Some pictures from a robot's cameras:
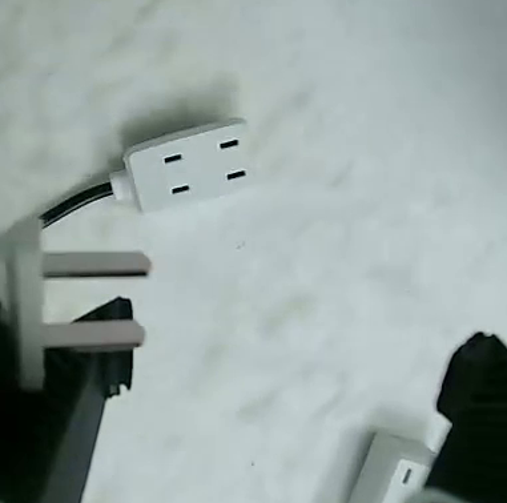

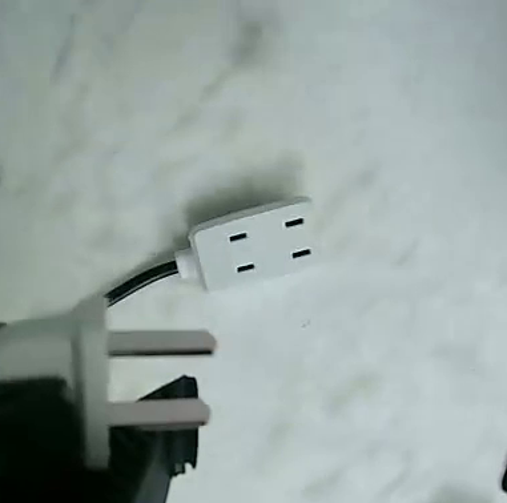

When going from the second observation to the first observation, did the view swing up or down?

down

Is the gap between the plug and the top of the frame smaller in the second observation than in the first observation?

no

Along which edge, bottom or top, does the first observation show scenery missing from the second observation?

bottom

